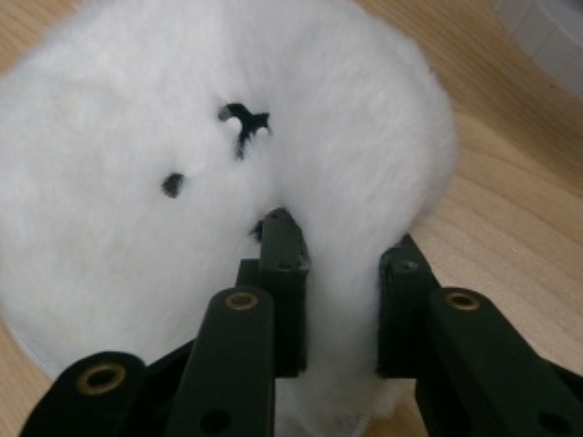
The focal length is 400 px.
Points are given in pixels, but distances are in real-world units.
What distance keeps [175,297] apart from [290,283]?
37 millimetres

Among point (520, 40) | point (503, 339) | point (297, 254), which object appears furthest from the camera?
point (520, 40)

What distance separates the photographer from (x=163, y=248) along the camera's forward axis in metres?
0.104

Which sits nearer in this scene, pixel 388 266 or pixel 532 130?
pixel 388 266

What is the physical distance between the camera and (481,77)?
12.7 centimetres

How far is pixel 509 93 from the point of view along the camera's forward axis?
0.408 ft

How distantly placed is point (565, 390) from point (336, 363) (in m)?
0.042

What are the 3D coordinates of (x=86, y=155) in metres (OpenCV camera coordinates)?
(-0.057, -0.017, 0.110)

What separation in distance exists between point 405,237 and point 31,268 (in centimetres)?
9.1

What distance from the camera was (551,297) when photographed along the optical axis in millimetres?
107

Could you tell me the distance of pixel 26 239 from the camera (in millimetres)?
100

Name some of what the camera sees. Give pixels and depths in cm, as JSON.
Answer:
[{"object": "white plush toy", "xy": [184, 172], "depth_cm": 11.0}]

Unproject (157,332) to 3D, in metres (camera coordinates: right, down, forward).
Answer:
(-0.032, 0.028, 0.096)

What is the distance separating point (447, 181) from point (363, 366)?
0.206ft

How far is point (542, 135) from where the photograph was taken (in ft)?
0.391

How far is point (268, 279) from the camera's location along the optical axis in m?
0.076

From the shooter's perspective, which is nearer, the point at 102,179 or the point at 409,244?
the point at 409,244

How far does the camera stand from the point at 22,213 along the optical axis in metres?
0.103
